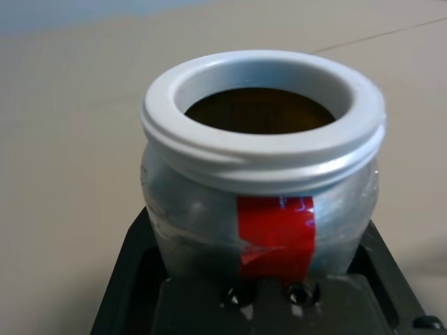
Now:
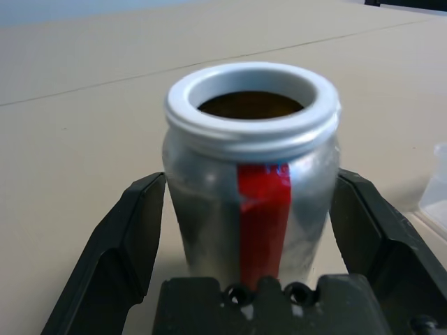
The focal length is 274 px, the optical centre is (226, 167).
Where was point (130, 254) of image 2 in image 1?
on the gripper
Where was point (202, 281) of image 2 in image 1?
on the gripper
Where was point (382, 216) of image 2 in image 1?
on the gripper
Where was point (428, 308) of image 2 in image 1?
on the gripper
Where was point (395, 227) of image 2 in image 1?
on the gripper
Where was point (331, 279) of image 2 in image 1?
on the gripper
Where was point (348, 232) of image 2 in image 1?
on the gripper
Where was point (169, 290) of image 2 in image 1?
on the gripper
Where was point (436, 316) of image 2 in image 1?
on the gripper
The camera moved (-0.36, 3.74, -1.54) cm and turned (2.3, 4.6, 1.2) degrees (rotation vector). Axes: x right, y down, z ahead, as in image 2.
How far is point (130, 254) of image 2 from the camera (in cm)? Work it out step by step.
Same point in image 1: it moves with the camera, so can't triangulate
Depth ≈ 8.2 cm
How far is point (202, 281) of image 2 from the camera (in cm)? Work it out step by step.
Same point in image 1: it moves with the camera, so can't triangulate
Depth ≈ 6.4 cm
